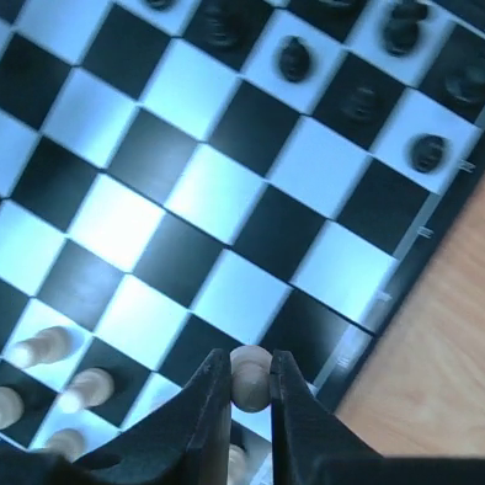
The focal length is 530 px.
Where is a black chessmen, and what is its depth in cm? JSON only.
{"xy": [296, 58], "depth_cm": 21.2}
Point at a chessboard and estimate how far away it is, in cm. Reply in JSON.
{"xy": [180, 171], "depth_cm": 22.4}
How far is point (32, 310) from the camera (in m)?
0.23
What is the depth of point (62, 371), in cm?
23.5
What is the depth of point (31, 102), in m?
0.23
